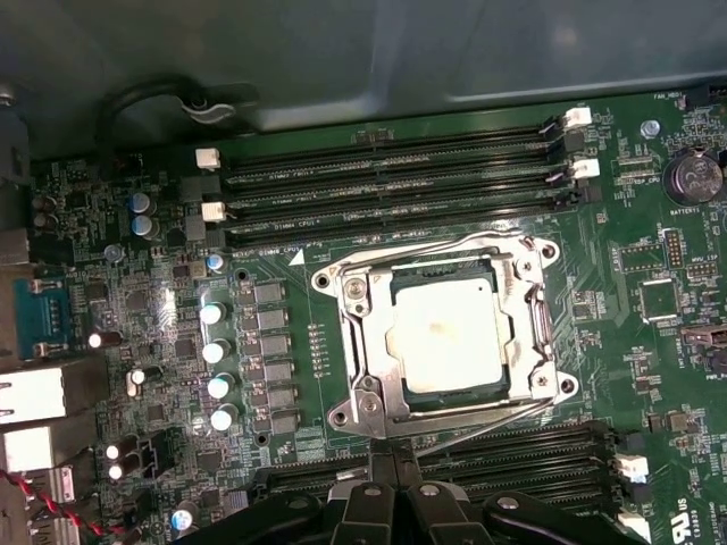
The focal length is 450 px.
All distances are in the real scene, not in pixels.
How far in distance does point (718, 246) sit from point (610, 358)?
0.068 m

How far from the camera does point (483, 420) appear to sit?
0.593 feet

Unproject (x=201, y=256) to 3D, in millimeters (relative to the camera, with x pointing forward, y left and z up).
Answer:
(181, 65, 9)

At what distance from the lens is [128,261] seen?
18.0cm

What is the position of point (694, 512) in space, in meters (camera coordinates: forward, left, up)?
(0.185, -0.137, -0.098)

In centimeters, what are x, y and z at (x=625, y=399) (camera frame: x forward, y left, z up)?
(18.5, -10.9, -5.1)

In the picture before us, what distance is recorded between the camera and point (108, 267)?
0.180m

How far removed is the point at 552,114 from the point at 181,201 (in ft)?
0.519

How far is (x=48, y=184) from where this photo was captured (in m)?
0.181

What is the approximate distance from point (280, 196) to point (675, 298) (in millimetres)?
171

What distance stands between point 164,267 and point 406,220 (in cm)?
10.0

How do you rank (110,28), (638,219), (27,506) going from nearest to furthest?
(110,28) < (27,506) < (638,219)

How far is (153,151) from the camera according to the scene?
183mm

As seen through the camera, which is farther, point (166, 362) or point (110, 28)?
point (166, 362)

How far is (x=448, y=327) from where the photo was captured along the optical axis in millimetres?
176

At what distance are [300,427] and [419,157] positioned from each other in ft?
0.394

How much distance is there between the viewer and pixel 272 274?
0.182m

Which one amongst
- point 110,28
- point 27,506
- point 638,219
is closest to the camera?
point 110,28

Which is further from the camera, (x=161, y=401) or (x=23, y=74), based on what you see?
(x=161, y=401)

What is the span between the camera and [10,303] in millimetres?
164

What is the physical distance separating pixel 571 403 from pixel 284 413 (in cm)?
11.7

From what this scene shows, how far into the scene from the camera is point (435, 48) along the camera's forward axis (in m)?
0.143
